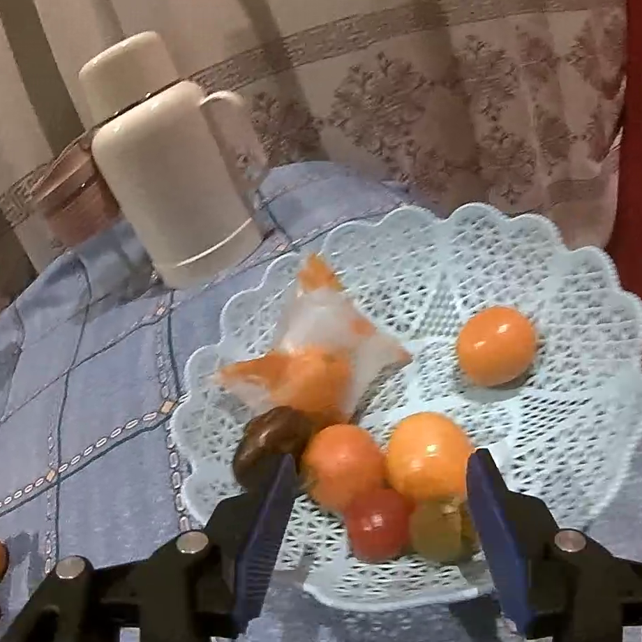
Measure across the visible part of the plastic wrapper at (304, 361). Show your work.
Real size ≈ 7.3 cm
Edges: (253, 412), (357, 310)
Apparent size = √((357 - 253)² + (412 - 310)²) = 146 px
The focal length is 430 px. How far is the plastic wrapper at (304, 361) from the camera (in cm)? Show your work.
Depth = focal length × real size / apparent size = 430 × 7.3 / 146 = 21.5 cm
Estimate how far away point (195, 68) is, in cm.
45.1
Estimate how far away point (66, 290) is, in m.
0.45
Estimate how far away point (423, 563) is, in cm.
14.6
